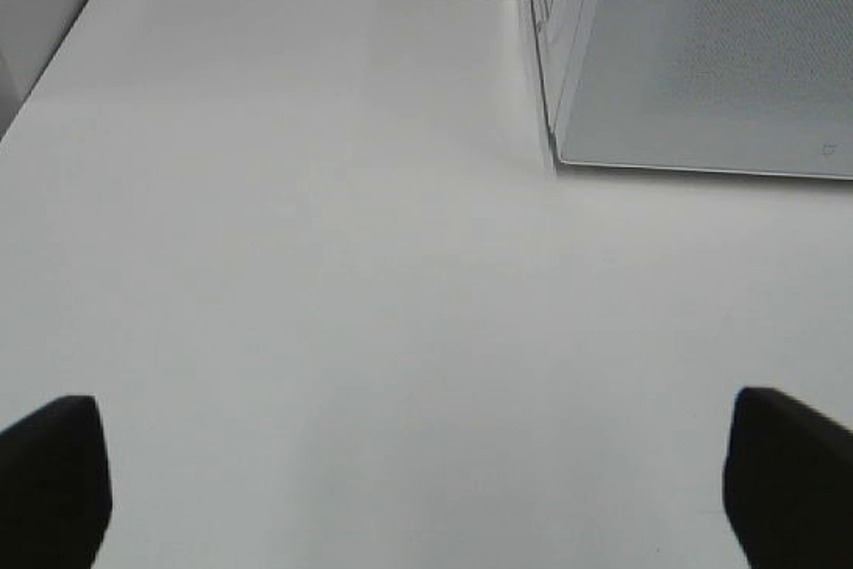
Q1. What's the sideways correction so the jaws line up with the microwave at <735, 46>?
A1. right: 194 millimetres

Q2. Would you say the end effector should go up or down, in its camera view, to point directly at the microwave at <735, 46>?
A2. up

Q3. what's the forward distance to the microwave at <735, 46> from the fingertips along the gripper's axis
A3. 371 millimetres

